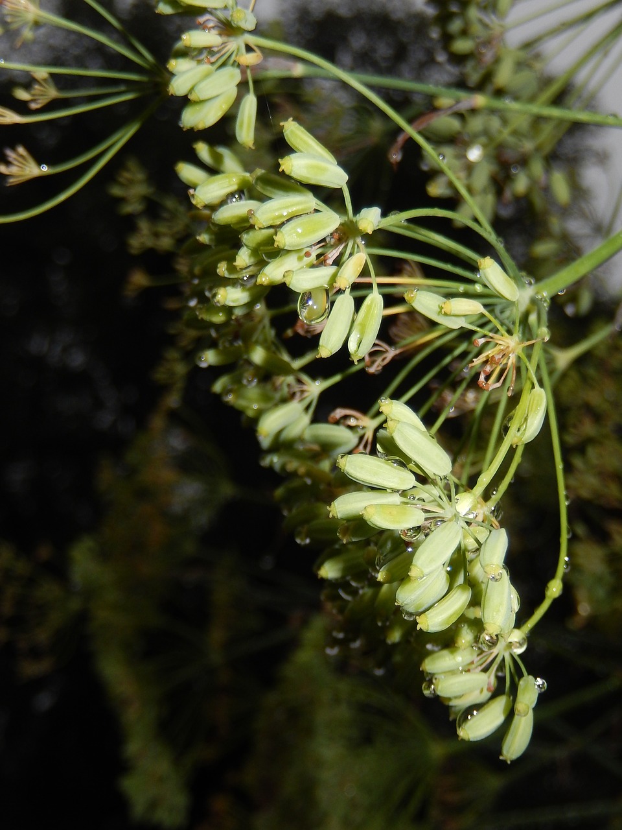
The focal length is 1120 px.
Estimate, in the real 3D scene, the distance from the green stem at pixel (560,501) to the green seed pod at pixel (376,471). 0.6 in
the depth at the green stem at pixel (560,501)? 3.5 in
